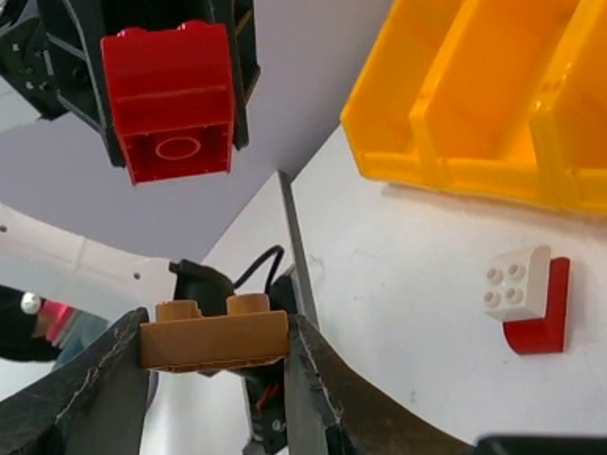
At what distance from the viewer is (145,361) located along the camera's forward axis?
0.13 meters

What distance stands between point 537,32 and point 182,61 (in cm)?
42.2

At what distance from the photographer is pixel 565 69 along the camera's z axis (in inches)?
14.69

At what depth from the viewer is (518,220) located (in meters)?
0.46

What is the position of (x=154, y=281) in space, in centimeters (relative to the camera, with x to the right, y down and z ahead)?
(-13.5, 4.9, 54.6)

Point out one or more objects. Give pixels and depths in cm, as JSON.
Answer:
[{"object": "small orange-brown brick", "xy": [214, 338], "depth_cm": 12.6}]

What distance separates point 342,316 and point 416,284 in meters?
0.10

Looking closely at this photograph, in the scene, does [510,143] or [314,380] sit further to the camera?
[510,143]

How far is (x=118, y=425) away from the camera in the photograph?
101 mm

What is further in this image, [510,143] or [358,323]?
[358,323]

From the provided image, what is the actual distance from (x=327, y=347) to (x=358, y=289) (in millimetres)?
476

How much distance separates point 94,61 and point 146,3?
0.190ft

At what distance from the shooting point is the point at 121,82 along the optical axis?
155 mm

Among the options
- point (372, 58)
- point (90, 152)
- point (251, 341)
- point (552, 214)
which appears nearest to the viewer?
point (251, 341)

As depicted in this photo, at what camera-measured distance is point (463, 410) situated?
1.411 feet

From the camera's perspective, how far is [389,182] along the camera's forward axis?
0.62m

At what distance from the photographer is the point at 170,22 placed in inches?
9.20

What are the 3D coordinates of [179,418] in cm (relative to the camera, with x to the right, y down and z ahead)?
(-16.5, 25.4, 80.0)
